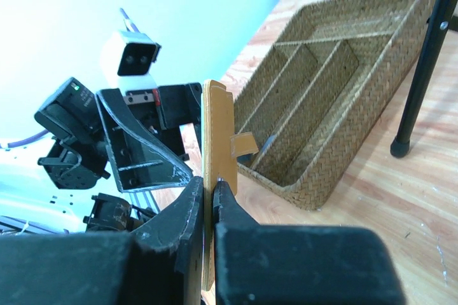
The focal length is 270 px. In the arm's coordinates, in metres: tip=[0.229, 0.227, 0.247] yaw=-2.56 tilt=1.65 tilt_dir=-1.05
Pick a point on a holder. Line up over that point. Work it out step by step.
Holder: pixel (217, 127)
Spot straight below the gripper: (370, 294)
Offset right in the image ≈ 0.027 m (measured parallel to the ground, though from here the point appears left of the landing spot)
Offset up in the image ≈ 0.004 m
Image right, in the arm's axes = (cos(yaw), sin(yaw)) = (cos(-2.56), sin(-2.56)) = (-0.836, -0.549)
Image up, in the arm's axes = (-sin(yaw), cos(yaw)) = (0.549, -0.836)
Move = offset right × image right + offset up × image up = 0.027 × (-0.836, -0.549) + 0.004 × (0.549, -0.836) = (-0.020, -0.018) m
Target = tip + move = (0.229, 0.227) + (-0.020, -0.018) = (0.209, 0.209) m
Distance to move = √((-0.020)² + (-0.018)²) = 0.027 m
Lined up before moving (within 0.02 m)? 0.027 ≥ 0.02, so no
